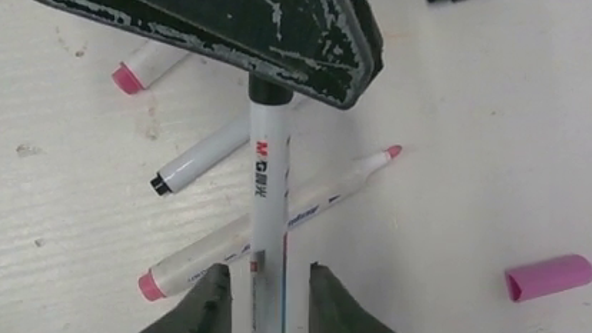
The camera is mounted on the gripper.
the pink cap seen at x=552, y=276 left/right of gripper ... right
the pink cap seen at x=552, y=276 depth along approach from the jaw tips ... 1.3 inches
